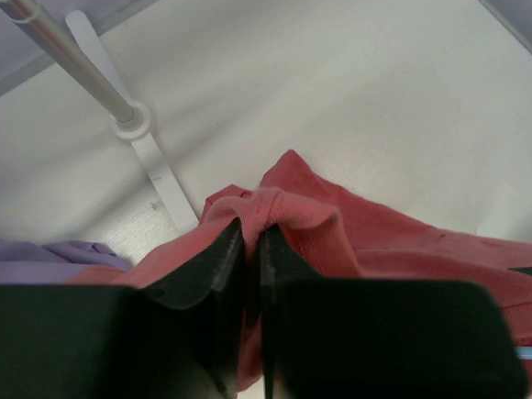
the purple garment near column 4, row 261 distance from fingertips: 35.9 cm
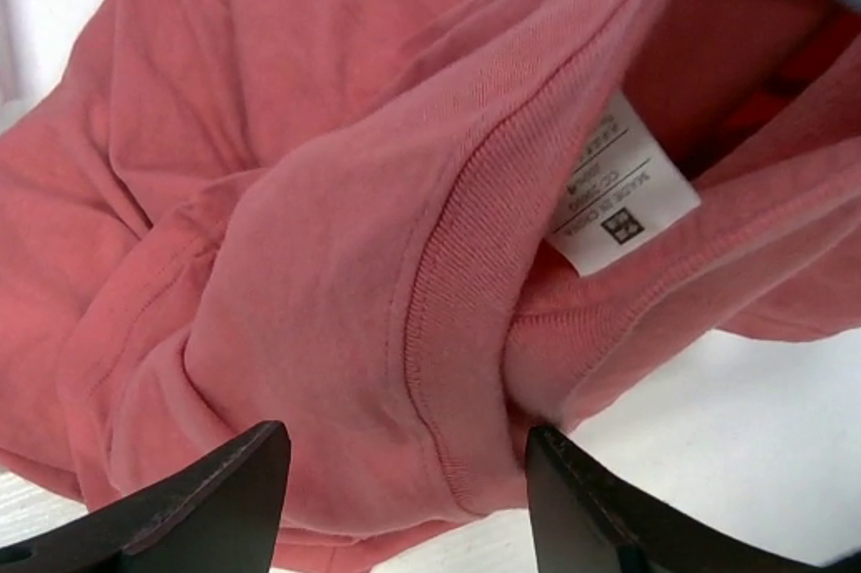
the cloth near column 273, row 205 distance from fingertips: 6.4 cm
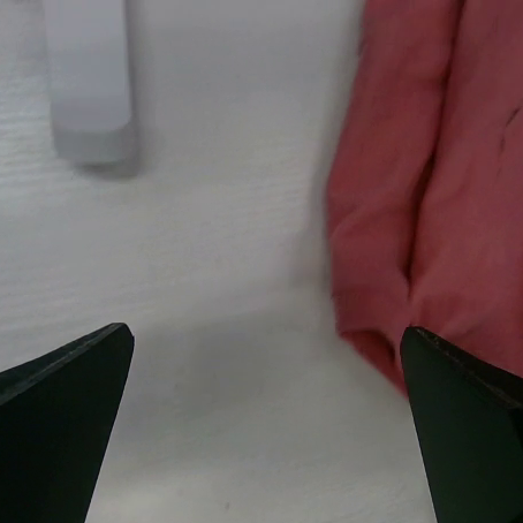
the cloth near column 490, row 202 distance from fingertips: 15.4 cm
